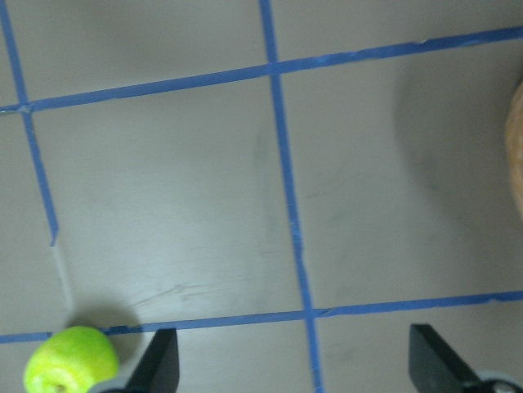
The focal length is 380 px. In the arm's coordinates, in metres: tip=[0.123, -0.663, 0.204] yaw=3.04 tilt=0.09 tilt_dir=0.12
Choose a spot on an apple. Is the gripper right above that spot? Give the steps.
Apple: pixel (77, 359)
Where the gripper would land: (295, 228)
Gap right in the picture ≈ -0.205 m
Gap up in the picture ≈ -0.113 m
Picture right, in the arm's axes = (cos(yaw), sin(yaw)) = (cos(3.04), sin(3.04)) = (-0.995, 0.101)
Picture up, in the arm's axes = (-sin(yaw), cos(yaw)) = (-0.101, -0.995)
Move = gap right * picture right + gap up * picture up = -0.205 * (-0.995, 0.101) + (-0.113) * (-0.101, -0.995) = (0.215, 0.092) m
Goal = tip + move = (0.123, -0.663) + (0.215, 0.092) = (0.338, -0.571) m
Length of the move = sqrt(0.215^2 + 0.092^2) = 0.234 m
Lined up (within 0.02 m)? 0.234 >= 0.02, so no
